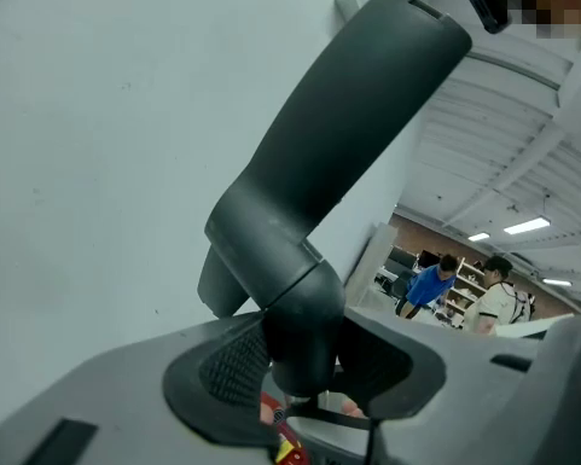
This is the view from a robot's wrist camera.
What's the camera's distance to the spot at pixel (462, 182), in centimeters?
roughly 235.8 cm

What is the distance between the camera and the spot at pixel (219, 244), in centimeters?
roughly 8.8 cm

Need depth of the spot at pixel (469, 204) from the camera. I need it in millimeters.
roughly 2789 mm

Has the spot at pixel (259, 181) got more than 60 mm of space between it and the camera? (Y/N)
Y

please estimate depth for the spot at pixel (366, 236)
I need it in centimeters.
roughly 113.5 cm

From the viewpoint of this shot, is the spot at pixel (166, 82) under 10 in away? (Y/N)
Y

